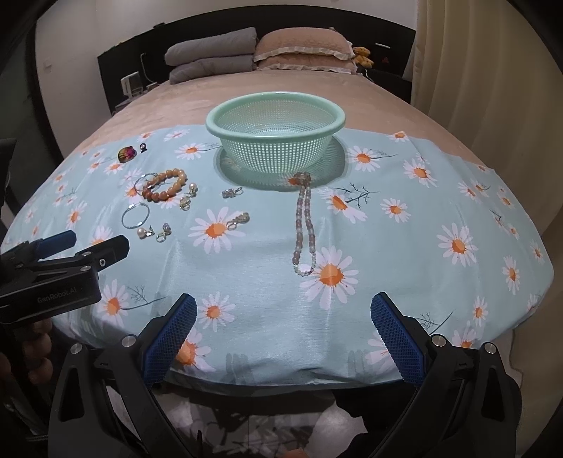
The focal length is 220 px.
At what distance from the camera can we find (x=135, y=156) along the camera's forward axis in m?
0.372

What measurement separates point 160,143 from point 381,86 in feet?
5.489

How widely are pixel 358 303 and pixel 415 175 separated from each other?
25.0 centimetres

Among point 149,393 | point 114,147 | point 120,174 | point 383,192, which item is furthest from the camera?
point 114,147

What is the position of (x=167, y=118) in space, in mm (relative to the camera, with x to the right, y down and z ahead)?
(-330, -339, 505)

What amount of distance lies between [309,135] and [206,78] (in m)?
1.254

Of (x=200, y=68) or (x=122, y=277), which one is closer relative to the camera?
(x=122, y=277)

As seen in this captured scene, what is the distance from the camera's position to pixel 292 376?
16.1 centimetres

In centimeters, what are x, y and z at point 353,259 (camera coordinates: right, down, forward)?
(7.4, 2.6, 21.1)

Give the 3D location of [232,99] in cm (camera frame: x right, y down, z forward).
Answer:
(-8.6, -24.2, 32.8)

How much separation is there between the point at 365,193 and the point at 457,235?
0.145 m

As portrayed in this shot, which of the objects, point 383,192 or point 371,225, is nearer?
point 371,225

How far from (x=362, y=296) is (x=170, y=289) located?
7.50 inches

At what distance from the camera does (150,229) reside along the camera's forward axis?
23.8 centimetres

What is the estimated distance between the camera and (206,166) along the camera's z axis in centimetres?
32.5

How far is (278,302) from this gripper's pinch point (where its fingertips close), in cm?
6.6

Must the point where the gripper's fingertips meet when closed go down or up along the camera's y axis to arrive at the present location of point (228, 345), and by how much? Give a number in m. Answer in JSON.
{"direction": "down", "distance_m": 0.063}

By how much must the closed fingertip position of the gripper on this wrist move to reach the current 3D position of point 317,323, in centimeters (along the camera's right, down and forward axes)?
(3.1, 4.2, 4.9)

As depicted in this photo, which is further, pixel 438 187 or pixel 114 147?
pixel 114 147

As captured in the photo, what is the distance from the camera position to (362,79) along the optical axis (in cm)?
97.6

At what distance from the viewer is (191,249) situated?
220 mm

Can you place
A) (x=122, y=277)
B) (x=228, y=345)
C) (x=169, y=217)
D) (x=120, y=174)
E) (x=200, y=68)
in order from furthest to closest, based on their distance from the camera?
(x=200, y=68) > (x=120, y=174) > (x=169, y=217) > (x=122, y=277) > (x=228, y=345)

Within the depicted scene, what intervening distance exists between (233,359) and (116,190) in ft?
1.092

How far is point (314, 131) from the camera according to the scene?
0.235 m

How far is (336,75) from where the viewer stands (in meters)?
0.987

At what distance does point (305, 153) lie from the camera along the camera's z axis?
0.871 feet

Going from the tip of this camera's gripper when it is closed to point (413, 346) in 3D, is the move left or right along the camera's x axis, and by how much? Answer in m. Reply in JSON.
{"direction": "right", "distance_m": 0.050}
